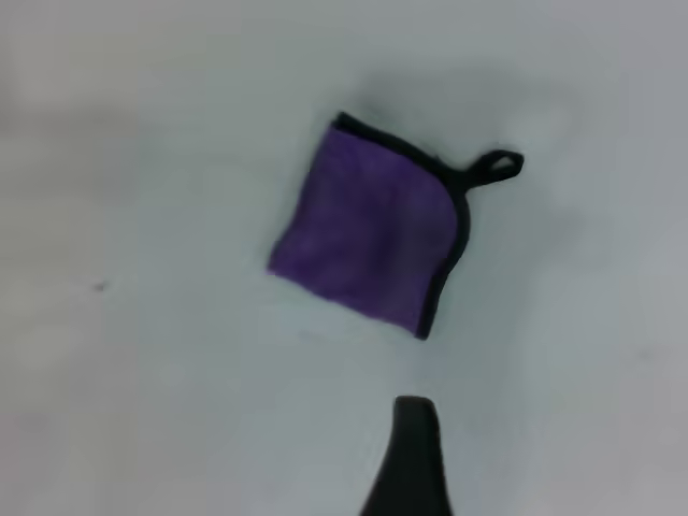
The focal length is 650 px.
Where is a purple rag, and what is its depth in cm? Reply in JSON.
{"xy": [373, 241], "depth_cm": 42.8}
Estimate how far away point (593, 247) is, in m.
0.44
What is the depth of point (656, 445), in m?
0.46
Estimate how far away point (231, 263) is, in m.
0.44
